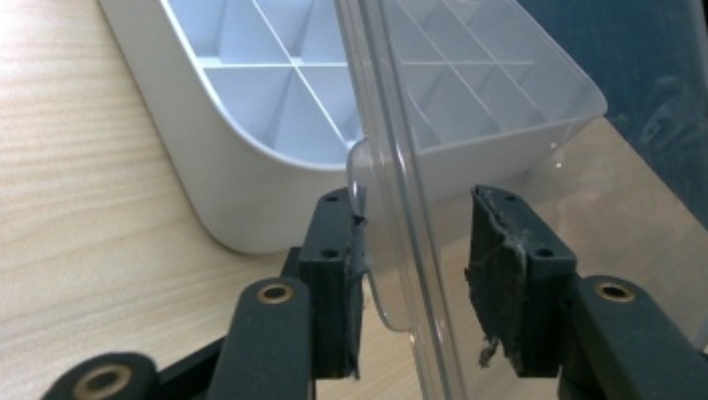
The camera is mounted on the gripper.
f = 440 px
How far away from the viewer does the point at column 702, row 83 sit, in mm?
260 millimetres.

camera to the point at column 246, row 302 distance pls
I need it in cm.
6.9 centimetres.

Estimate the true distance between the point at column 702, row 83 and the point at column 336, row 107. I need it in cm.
23.3 centimetres.

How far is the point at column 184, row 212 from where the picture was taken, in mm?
214 millimetres.

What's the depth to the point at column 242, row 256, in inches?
8.4 inches.

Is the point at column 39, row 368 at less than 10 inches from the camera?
Yes.

